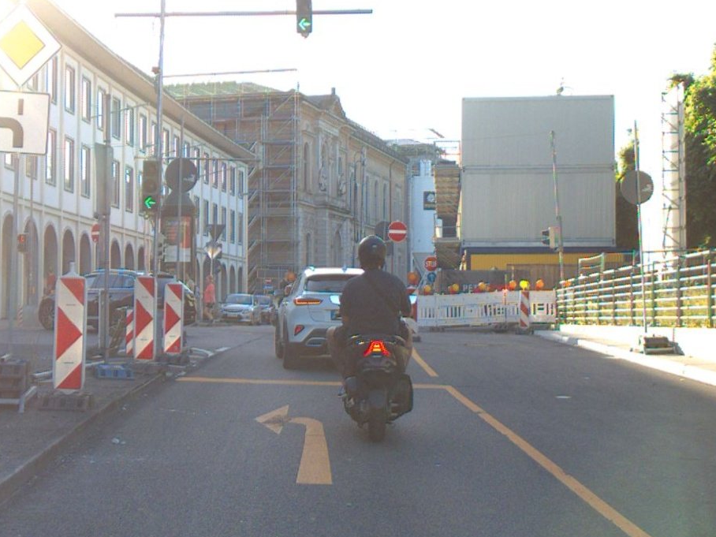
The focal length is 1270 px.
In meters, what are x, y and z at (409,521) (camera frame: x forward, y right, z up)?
(7.66, 0.30, -1.43)

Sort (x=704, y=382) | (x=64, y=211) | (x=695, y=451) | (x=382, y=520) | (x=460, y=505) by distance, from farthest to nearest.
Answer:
(x=64, y=211)
(x=704, y=382)
(x=695, y=451)
(x=460, y=505)
(x=382, y=520)

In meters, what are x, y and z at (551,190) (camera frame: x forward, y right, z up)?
(51.93, 7.74, 2.98)

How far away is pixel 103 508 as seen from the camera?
7719 millimetres

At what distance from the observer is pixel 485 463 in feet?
32.8

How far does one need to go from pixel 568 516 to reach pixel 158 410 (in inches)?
232

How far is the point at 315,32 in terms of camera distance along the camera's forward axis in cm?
2090

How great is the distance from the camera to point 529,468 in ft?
32.2

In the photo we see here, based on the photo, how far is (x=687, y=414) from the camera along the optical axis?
14.1 m

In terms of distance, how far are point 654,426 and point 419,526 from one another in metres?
5.83

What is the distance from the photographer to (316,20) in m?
20.8

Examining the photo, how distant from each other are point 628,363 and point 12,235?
98.1ft

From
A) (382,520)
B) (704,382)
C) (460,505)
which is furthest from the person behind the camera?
(704,382)

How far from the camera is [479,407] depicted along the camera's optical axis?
46.1 ft

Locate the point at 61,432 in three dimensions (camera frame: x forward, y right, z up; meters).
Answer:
(10.08, -2.38, -1.26)

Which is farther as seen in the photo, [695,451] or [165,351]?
[165,351]

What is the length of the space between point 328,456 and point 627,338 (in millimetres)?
18235

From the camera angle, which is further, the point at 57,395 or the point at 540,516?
the point at 57,395

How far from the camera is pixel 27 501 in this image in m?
7.77

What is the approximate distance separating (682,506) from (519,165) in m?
44.2

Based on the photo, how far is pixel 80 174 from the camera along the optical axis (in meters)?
54.9

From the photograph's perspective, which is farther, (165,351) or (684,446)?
(165,351)

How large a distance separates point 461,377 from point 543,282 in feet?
72.9
